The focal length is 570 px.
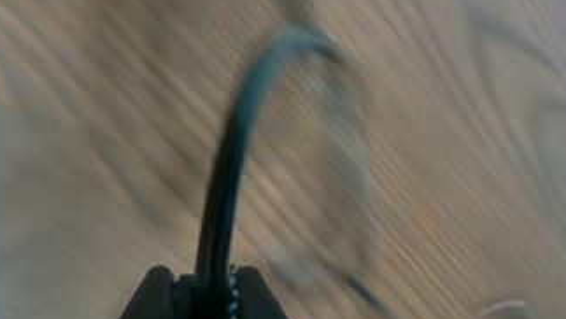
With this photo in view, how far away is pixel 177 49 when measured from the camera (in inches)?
11.90

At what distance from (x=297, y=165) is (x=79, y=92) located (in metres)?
0.140

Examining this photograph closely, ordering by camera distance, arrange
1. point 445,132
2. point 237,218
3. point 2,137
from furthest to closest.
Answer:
1. point 445,132
2. point 237,218
3. point 2,137

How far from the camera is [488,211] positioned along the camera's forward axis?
455 mm

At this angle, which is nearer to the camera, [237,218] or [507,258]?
[237,218]

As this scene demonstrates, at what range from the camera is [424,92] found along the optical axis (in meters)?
0.405

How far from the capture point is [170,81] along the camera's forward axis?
0.303 metres

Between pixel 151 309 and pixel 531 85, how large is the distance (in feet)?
1.463

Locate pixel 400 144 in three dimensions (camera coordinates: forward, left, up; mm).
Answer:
(399, -77, 11)

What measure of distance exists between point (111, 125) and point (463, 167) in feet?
0.865

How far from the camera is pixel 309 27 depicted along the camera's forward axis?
1.134ft

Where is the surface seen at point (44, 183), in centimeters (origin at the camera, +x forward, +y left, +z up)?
(27.5, 11.9, -1.2)

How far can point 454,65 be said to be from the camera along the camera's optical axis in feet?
1.365

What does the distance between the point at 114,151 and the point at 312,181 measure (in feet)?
0.423

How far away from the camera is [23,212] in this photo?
272mm

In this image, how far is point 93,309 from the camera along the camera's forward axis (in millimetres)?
299

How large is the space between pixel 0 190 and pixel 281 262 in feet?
0.563

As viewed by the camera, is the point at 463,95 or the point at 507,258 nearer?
the point at 463,95

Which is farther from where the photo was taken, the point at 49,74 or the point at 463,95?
the point at 463,95

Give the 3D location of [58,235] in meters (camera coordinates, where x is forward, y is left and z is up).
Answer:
(0.283, 0.114, -0.039)

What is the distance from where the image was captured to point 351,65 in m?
0.367

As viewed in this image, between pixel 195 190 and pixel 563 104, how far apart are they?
0.326 meters

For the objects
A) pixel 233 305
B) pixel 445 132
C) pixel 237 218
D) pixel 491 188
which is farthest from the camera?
pixel 491 188
